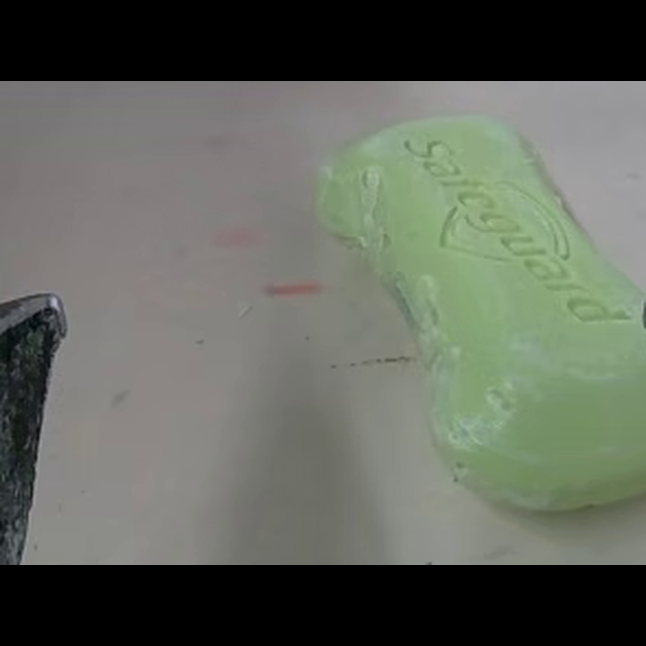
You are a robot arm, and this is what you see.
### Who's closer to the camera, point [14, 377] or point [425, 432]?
Point [14, 377] sits closer.

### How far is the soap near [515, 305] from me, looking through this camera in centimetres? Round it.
Depth: 15cm.

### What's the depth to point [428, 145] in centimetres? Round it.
Estimated at 17cm.

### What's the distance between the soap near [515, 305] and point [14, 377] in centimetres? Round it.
I'd say 9cm.

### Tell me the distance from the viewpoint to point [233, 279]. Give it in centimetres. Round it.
17cm from the camera.

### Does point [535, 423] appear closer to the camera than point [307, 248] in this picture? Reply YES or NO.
YES

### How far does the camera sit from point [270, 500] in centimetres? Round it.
Its depth is about 14cm.

